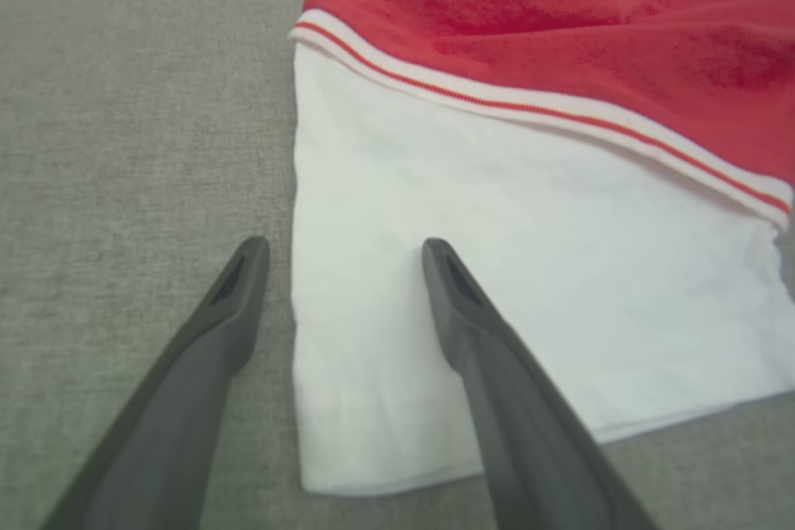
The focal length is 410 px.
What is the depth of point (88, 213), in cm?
11.3
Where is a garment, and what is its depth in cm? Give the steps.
Location: (572, 105)
Opposite edges: (295, 216), (788, 216)
Apparent span = 788 - 295 = 493 px
True span ≈ 14.8 cm
Distance = focal length × true span / apparent span = 410 × 14.8 / 493 = 12.3 cm
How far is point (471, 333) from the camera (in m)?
0.08
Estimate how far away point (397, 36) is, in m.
0.14
